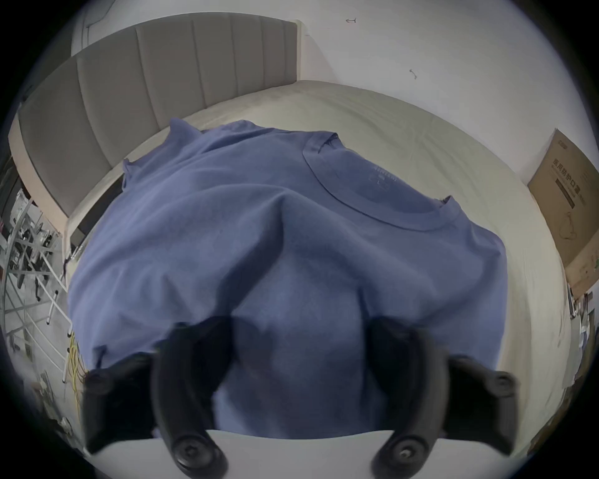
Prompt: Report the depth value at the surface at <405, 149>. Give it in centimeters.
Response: ~22.4 cm

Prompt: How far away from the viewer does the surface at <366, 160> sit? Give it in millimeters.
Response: ~160 mm

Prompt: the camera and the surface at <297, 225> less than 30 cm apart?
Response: yes

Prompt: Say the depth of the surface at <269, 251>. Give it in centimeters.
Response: ~13.7 cm

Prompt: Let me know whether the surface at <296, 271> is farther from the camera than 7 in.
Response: no

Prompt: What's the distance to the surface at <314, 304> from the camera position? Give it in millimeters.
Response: ~123 mm

